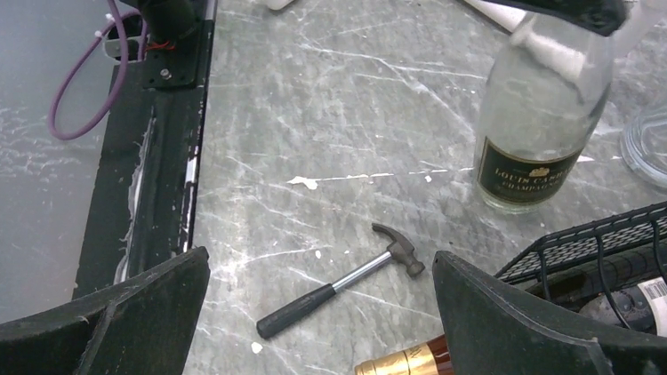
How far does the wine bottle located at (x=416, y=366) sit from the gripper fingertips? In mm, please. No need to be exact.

192

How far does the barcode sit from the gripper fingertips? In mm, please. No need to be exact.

277

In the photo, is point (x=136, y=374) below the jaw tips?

yes

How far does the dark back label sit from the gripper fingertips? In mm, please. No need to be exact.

234

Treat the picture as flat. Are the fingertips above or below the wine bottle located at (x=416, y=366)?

above

